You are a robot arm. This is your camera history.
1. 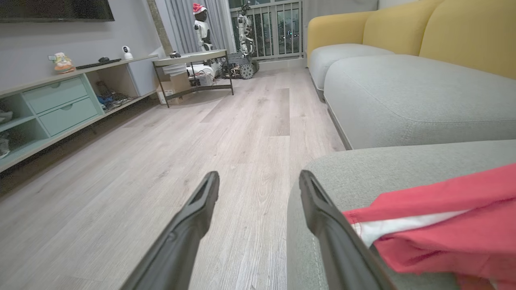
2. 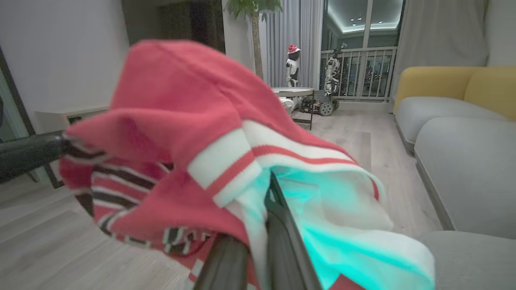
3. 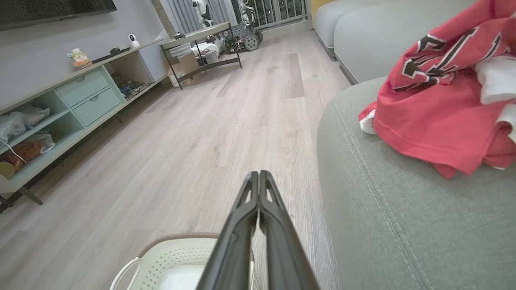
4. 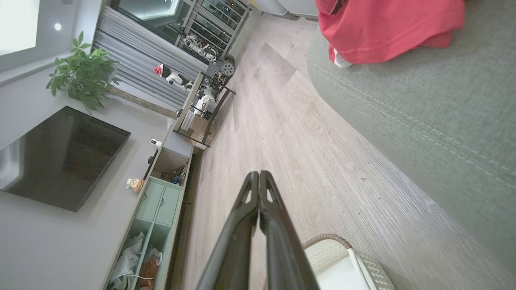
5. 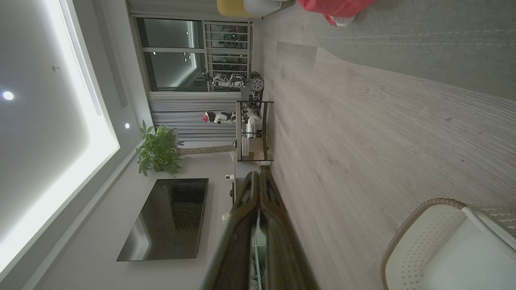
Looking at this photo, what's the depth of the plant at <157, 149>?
The camera depth at the plant at <157, 149> is 3158 mm.
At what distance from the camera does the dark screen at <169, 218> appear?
From the viewpoint of this photo, the dark screen at <169, 218> is 2233 mm away.
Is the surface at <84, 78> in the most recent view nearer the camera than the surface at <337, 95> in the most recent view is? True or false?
False
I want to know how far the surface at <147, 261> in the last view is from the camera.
The z-distance from the camera to the surface at <147, 261> in the last view is 1882 mm.
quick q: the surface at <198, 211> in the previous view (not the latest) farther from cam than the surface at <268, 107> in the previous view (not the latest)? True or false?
True
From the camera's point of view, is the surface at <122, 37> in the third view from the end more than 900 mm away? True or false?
True
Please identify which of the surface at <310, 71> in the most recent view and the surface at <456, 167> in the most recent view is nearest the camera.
Of the surface at <310, 71> in the most recent view and the surface at <456, 167> in the most recent view, the camera is closer to the surface at <456, 167> in the most recent view.
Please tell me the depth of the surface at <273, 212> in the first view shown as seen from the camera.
Seen from the camera, the surface at <273, 212> in the first view shown lies at a depth of 737 mm.
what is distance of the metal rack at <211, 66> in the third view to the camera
In camera coordinates, the metal rack at <211, 66> in the third view has a depth of 2361 mm.
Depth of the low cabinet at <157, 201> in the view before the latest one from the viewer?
As far as I can tell, the low cabinet at <157, 201> in the view before the latest one is 1700 mm from the camera.
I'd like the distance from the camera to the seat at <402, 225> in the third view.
The z-distance from the camera to the seat at <402, 225> in the third view is 206 mm.
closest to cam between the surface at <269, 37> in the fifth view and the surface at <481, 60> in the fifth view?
Comparing how far the surface at <269, 37> in the fifth view and the surface at <481, 60> in the fifth view are from the camera, the nearer is the surface at <481, 60> in the fifth view.
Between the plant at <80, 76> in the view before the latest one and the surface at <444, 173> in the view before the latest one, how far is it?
The 3D distance between the surface at <444, 173> in the view before the latest one and the plant at <80, 76> in the view before the latest one comes to 3471 mm.
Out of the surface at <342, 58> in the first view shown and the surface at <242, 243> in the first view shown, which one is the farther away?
As for the surface at <342, 58> in the first view shown and the surface at <242, 243> in the first view shown, the farther away is the surface at <342, 58> in the first view shown.
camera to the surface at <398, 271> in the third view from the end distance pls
Along the camera's viewing axis, the surface at <398, 271> in the third view from the end is 188 mm out.
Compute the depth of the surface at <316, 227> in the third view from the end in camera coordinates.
The picture puts the surface at <316, 227> in the third view from the end at a depth of 581 mm.
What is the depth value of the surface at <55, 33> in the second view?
The camera depth at the surface at <55, 33> in the second view is 1201 mm.
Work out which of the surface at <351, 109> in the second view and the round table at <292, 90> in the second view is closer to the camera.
Comparing the surface at <351, 109> in the second view with the round table at <292, 90> in the second view, the nearer to the camera is the round table at <292, 90> in the second view.
